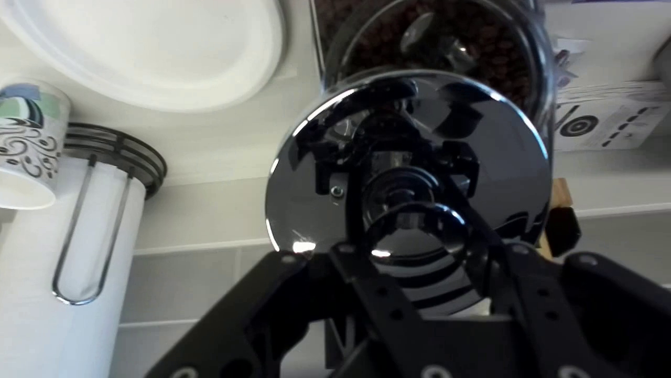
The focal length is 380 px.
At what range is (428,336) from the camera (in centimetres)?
7.7

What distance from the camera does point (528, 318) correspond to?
8.6 cm

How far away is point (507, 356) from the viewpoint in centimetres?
8.3

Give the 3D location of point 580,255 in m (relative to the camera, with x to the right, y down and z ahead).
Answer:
(0.075, 0.021, 0.120)

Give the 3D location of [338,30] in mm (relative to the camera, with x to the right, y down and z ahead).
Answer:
(0, -100, 242)

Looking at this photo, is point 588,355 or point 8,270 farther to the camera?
point 8,270

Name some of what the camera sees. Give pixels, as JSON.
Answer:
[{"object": "shiny lid", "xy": [498, 142]}]

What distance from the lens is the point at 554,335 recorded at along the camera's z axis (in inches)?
3.12

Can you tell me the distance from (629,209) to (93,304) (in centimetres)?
66.1

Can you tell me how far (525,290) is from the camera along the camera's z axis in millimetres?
96

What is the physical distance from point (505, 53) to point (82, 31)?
13.92 inches

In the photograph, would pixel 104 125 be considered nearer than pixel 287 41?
No

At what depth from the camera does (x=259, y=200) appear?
58.3cm

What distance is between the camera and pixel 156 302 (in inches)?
21.54

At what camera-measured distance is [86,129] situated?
463mm

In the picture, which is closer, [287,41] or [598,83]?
[287,41]

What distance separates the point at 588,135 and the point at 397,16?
41.3 centimetres

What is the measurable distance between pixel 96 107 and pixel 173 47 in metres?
0.15
